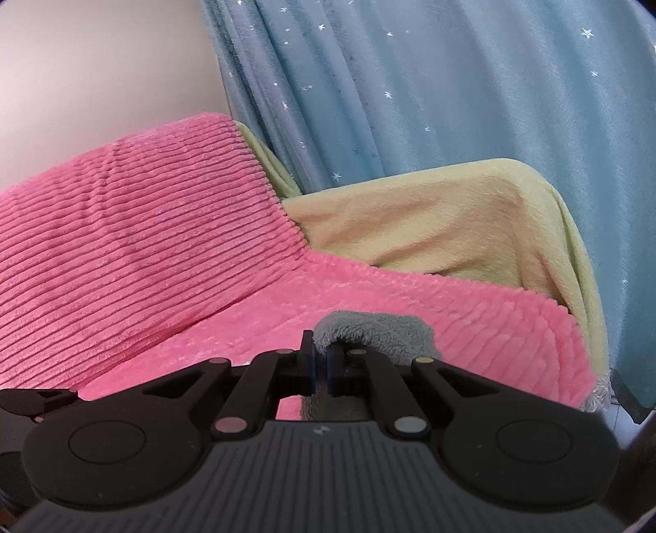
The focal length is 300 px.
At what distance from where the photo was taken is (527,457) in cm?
4.0

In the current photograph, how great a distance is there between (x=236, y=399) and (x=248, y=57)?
28.14 inches

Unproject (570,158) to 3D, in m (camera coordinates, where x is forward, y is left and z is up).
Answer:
(0.253, -0.282, 0.129)

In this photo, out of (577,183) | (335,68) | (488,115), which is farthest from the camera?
(335,68)

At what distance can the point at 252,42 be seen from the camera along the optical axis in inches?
20.99

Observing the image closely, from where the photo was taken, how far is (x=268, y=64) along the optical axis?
1.775 feet

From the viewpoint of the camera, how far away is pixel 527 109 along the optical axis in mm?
354

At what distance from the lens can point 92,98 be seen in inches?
21.75

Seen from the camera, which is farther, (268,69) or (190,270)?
(268,69)

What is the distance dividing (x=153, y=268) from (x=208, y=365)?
41.9 cm

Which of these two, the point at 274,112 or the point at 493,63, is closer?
the point at 493,63

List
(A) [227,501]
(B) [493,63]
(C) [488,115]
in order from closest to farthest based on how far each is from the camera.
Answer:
(A) [227,501] → (B) [493,63] → (C) [488,115]

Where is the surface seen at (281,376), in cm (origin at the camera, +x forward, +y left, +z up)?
(9.1, 1.3, -3.2)

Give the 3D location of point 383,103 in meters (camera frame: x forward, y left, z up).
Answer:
(0.508, -0.109, 0.309)

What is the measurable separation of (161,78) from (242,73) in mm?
289

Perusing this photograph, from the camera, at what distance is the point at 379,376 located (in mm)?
82

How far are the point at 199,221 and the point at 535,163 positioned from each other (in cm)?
49.0

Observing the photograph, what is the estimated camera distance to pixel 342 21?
0.47m

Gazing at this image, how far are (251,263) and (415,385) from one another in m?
0.45

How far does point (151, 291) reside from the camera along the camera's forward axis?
0.42 meters

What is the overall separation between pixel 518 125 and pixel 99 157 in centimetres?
72.6

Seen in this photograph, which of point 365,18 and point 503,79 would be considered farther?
point 365,18

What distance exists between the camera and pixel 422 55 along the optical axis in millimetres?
446
